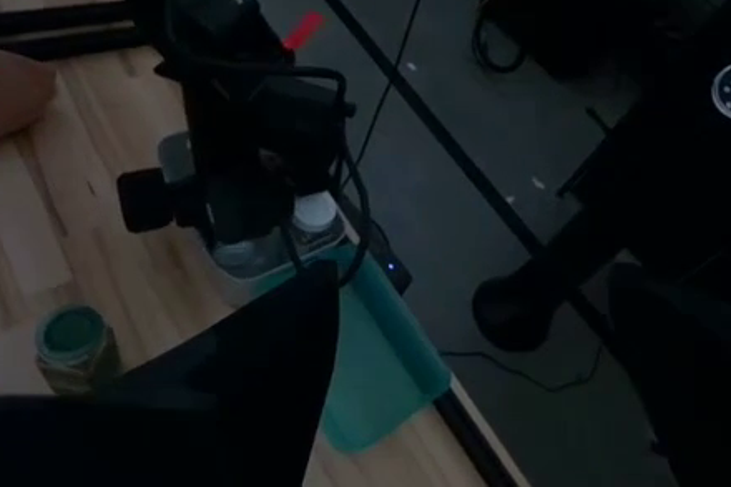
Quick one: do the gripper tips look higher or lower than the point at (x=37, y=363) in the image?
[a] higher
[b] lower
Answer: a
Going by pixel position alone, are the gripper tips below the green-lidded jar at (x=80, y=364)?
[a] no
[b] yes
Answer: a
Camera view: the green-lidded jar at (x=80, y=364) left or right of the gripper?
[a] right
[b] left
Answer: b
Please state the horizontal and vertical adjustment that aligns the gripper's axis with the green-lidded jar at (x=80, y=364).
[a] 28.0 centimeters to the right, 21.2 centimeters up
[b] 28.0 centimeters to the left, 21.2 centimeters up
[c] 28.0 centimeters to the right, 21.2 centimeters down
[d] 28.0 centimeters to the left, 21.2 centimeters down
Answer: d
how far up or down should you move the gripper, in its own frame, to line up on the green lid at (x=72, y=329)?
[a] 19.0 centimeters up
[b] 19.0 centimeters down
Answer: b
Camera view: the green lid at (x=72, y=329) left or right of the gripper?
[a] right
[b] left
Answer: b
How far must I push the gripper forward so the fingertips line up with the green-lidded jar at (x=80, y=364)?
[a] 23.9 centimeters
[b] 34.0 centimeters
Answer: a
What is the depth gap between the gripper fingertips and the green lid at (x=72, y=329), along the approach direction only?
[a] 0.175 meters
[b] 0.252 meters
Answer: b
